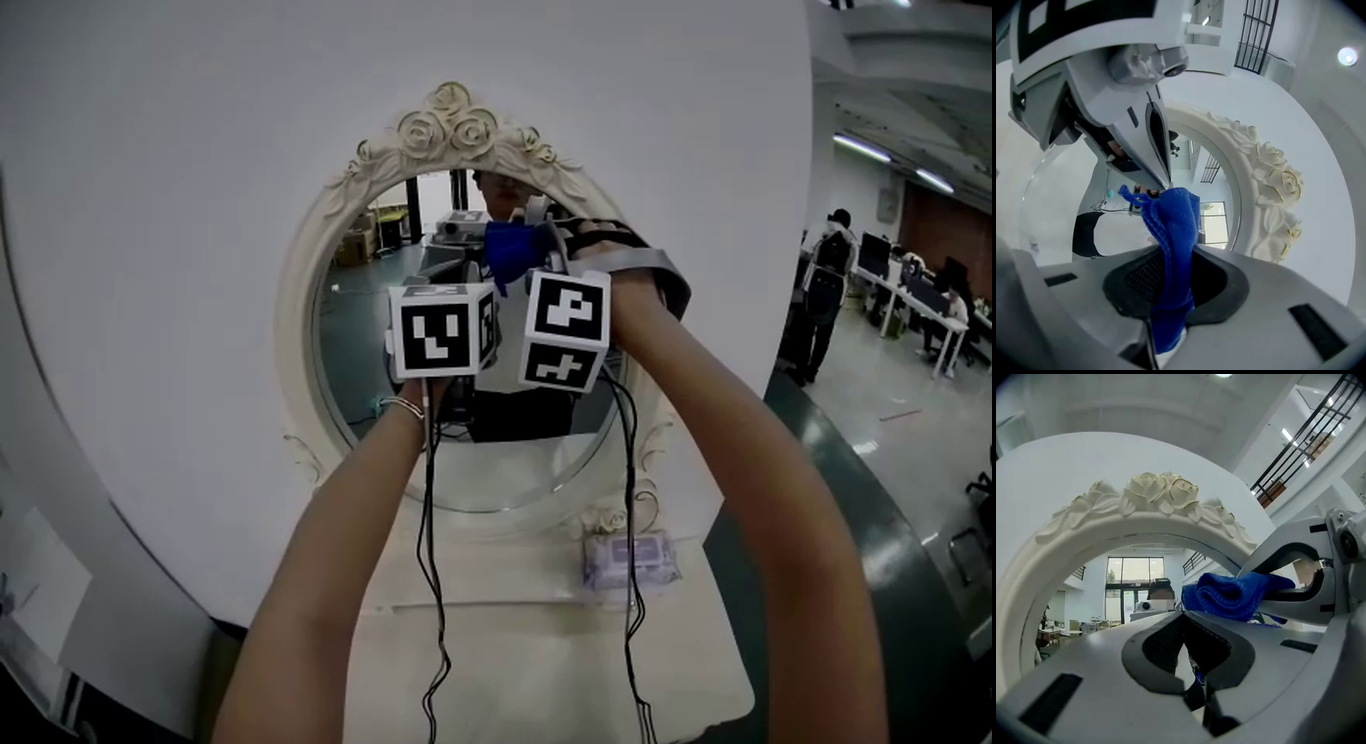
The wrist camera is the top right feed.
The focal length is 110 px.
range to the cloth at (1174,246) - 7.9 cm.
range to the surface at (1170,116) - 23.8 cm.
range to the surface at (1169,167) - 12.6 cm.
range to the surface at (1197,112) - 21.1 cm.
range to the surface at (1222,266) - 5.3 cm.
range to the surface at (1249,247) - 9.2 cm.
